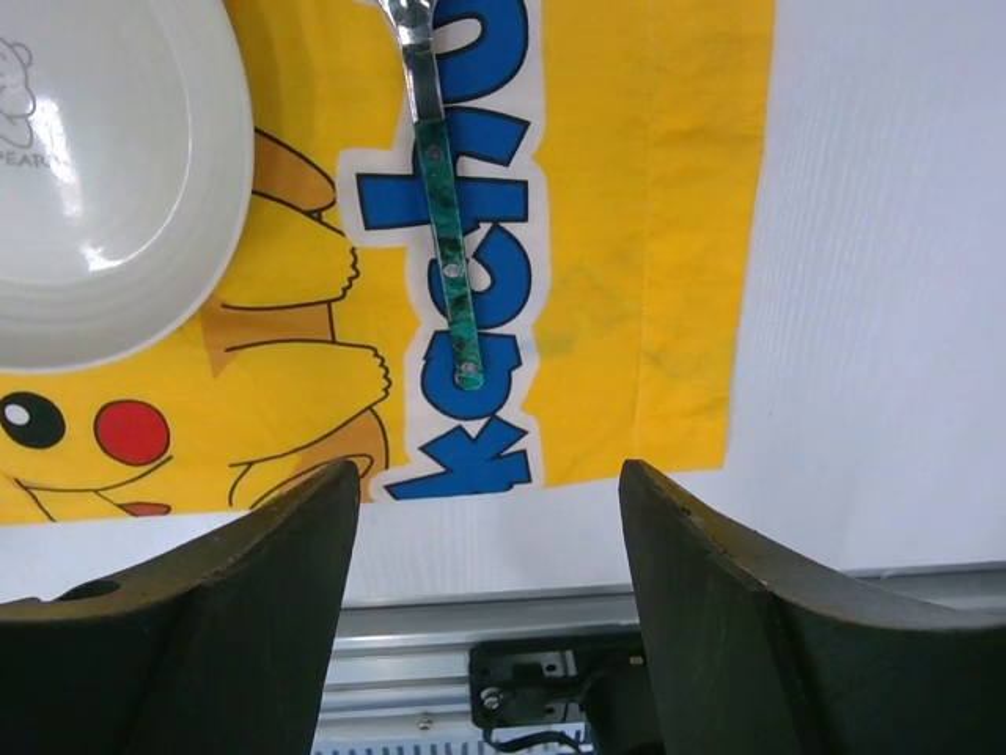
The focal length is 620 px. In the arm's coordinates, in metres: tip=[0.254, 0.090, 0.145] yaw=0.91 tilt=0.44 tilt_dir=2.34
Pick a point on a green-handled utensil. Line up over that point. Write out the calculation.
Green-handled utensil: at (453, 252)
Going straight down, the gripper lands at: (472, 305)
Offset right in the picture: about -0.008 m
Offset up in the picture: about 0.023 m
Picture right, in the arm's axes = (cos(yaw), sin(yaw)) = (cos(0.91), sin(0.91)) = (0.614, 0.790)
Picture up, in the arm's axes = (-sin(yaw), cos(yaw)) = (-0.790, 0.614)
Move = offset right * picture right + offset up * picture up = -0.008 * (0.614, 0.790) + 0.023 * (-0.790, 0.614) = (-0.023, 0.008) m
Goal = tip + move = (0.254, 0.090) + (-0.023, 0.008) = (0.231, 0.098) m
Distance to move = sqrt((-0.023)^2 + 0.008^2) = 0.024 m
Lined up before the move (within 0.02 m)? 0.024 >= 0.02, so no
